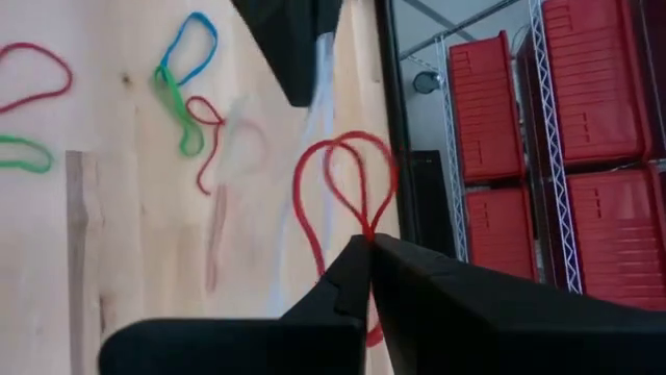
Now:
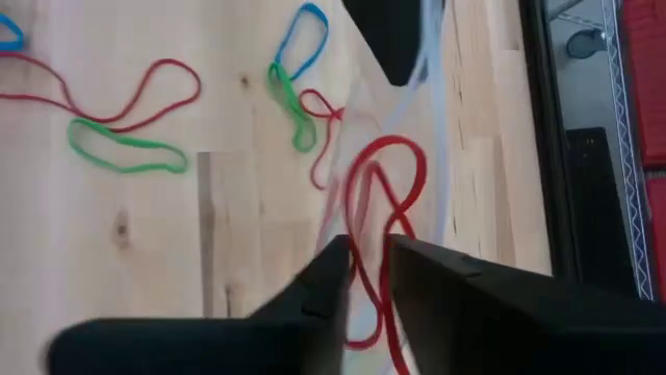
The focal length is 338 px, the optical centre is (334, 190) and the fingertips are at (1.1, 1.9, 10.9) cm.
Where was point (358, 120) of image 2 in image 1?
[246, 130]
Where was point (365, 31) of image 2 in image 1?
[265, 47]
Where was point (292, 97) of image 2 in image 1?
[179, 102]
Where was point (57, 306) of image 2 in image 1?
out of view
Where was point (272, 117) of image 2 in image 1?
[157, 120]
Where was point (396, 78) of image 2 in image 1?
[296, 101]
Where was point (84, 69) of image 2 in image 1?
out of view
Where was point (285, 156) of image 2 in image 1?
[171, 160]
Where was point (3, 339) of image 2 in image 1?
out of view
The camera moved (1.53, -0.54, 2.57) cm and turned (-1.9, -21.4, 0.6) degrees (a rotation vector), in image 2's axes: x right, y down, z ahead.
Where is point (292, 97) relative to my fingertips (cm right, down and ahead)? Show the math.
In image 1: (179, 102)
Lens distortion: small
With the camera's turn undone = (179, 102) rotated by (1.9, 21.4, -0.6) degrees = (313, 99)
Disparity in x = 313 - 292 = 21 px
Pixels from centre = 313 - 334 = -21 px
Depth = (focal length * move right - pixels from centre * move ahead) / disparity = (338 * 1.53 - (-21) * 2.57) / 21 = (517.14 - (-53.97)) / 21 = 571.11 / 21 = 27.2 cm
Right of the camera = (x - centre x) * depth / focal length = (292 - 334) * 27.2 / 338 = -3.4 cm
Down from the camera = (y - centre y) * depth / focal length = (97 - 190) * 27.2 / 338 = -7.5 cm
From the fingertips = (right, down, depth) - fingertips = (-3.4, -7.5, 27.2) - (1.1, 1.9, 10.9) = (-4.5, -9.4, 16.3) cm
Between the fingers? no
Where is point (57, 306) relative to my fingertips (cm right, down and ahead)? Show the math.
In image 1: out of view, so can't triangulate
Depth ~ 21.4 cm
Right of the camera ~ -17.8 cm
Down from the camera ~ 7.5 cm
From the fingertips = (right, down, depth) - fingertips = (-17.8, 7.5, 21.4) - (1.1, 1.9, 10.9) = (-18.9, 5.6, 10.5) cm
Between the fingers? no
